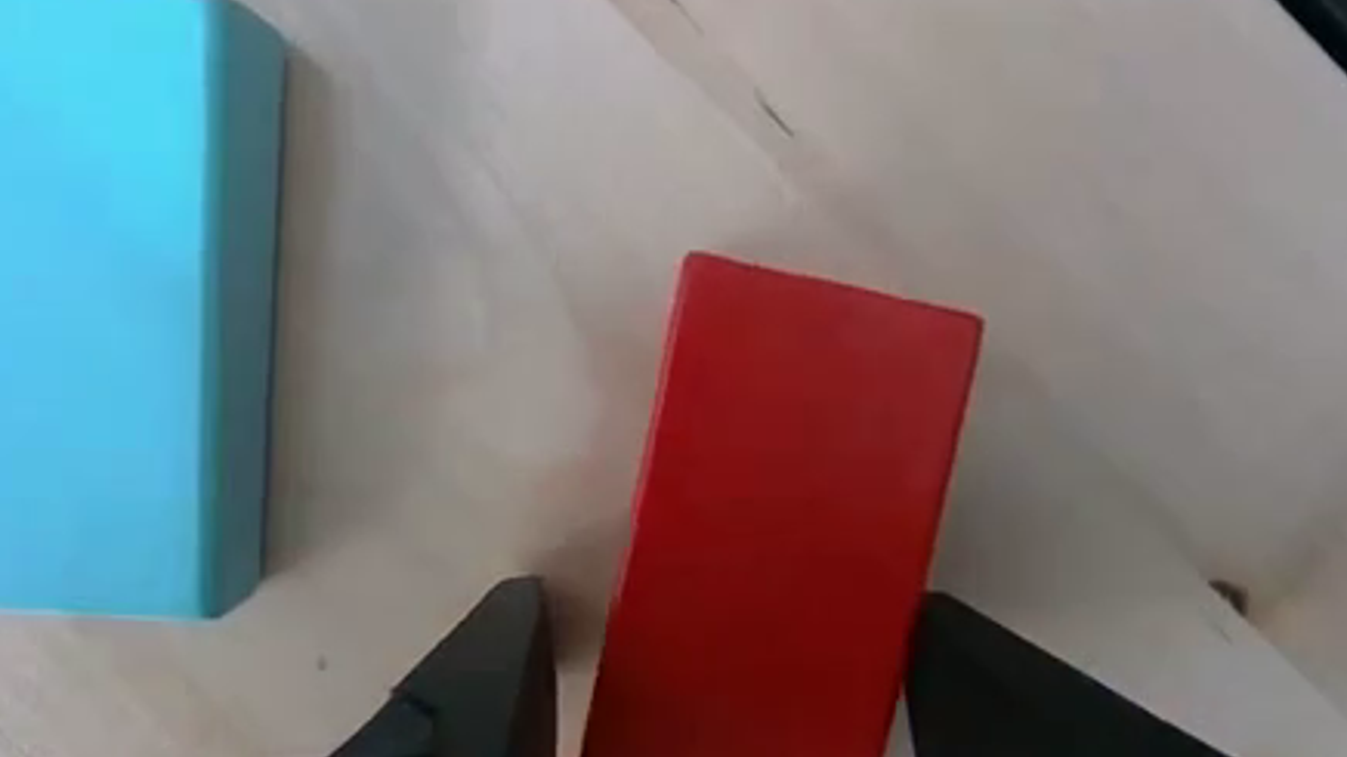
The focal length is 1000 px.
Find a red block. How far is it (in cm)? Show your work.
Location: (783, 566)
Edges: (628, 546), (918, 607)
Size in pixels = sqrt((918 - 628)**2 + (607 - 546)**2) = 296 px
Actual size ~ 2.8 cm
Depth = focal length * actual size / size in pixels = 1000 * 2.8 / 296 = 9.5 cm
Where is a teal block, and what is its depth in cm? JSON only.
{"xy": [91, 288], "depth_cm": 9.1}
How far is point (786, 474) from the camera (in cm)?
9.3
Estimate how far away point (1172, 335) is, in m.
0.108
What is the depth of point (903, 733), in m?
0.110
